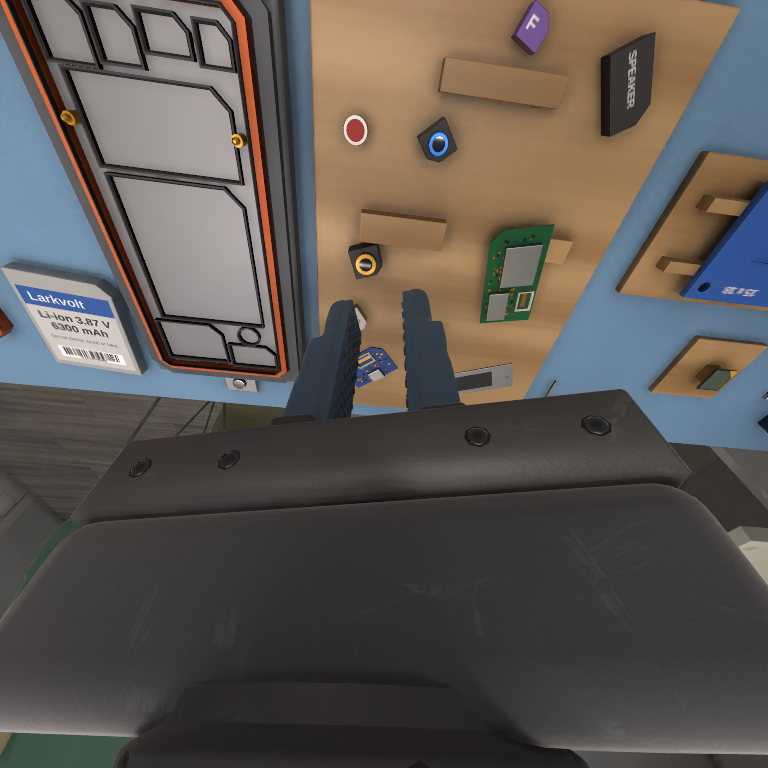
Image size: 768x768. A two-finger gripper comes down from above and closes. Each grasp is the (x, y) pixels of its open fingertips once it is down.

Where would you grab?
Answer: [[461, 268], [586, 258]]

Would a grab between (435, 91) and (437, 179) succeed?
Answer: No

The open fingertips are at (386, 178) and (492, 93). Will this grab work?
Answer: No

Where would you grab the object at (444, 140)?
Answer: [[386, 107], [481, 169]]

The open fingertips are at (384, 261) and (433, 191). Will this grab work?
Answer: No

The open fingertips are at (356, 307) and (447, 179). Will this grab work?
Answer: No

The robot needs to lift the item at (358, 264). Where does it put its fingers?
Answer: [[371, 292], [382, 185]]

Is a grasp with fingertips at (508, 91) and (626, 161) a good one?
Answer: No

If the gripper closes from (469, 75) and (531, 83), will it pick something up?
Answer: No

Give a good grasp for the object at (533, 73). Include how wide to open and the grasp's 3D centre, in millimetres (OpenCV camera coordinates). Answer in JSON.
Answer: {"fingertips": [[421, 61], [576, 97]], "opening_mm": 66, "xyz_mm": [48, -124, 131]}

